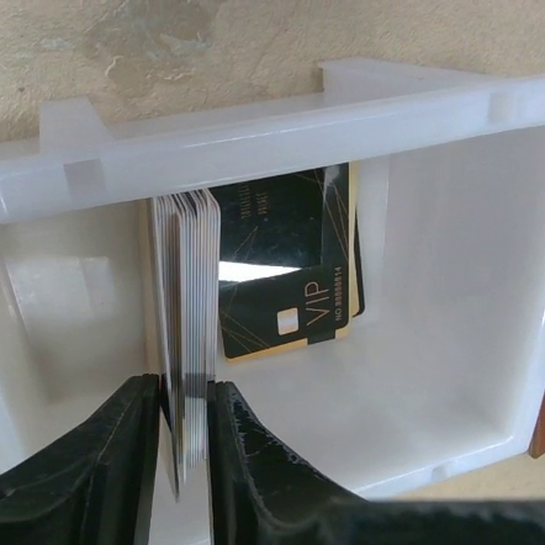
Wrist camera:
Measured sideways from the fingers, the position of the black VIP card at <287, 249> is 35 mm to the right.
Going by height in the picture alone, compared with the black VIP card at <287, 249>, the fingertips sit lower.
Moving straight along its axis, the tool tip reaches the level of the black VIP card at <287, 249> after 57 mm.
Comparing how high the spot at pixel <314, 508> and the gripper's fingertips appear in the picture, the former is lower.
